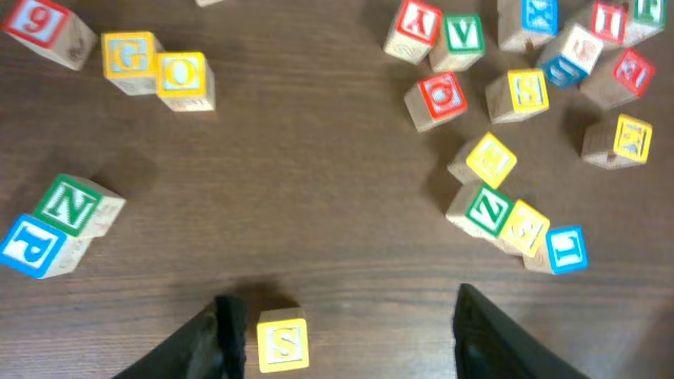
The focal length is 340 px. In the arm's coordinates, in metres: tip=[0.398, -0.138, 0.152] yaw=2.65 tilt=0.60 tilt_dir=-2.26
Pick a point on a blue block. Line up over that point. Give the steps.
Blue block: pixel (34, 242)
Spot straight below the gripper: (306, 264)
Error right in the picture ~ -0.163 m
Error up in the picture ~ 0.015 m
Picture right, in the arm's axes = (cos(yaw), sin(yaw)) = (cos(2.65), sin(2.65)) = (-0.882, 0.472)
Picture up, in the arm's axes = (-sin(yaw), cos(yaw)) = (-0.472, -0.882)
Move = error right * picture right + error up * picture up = -0.163 * (-0.882, 0.472) + 0.015 * (-0.472, -0.882) = (0.137, -0.090) m
Target = tip + move = (0.398, -0.138) + (0.137, -0.090) = (0.535, -0.228) m
Distance to move = sqrt(0.137**2 + (-0.090)**2) = 0.164 m
Lined up before moving (within 0.02 m)? 0.164 >= 0.02, so no
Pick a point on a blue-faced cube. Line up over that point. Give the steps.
Blue-faced cube: pixel (570, 56)
Spot straight below the gripper: (306, 264)
Error right in the picture ~ 0.200 m
Error up in the picture ~ 0.163 m
Picture right, in the arm's axes = (cos(yaw), sin(yaw)) = (cos(2.65), sin(2.65)) = (-0.882, 0.472)
Picture up, in the arm's axes = (-sin(yaw), cos(yaw)) = (-0.472, -0.882)
Move = error right * picture right + error up * picture up = 0.200 * (-0.882, 0.472) + 0.163 * (-0.472, -0.882) = (-0.253, -0.049) m
Target = tip + move = (0.398, -0.138) + (-0.253, -0.049) = (0.145, -0.187) m
Distance to move = sqrt((-0.253)**2 + (-0.049)**2) = 0.258 m
Lined up before moving (within 0.02 m)? 0.258 >= 0.02, so no
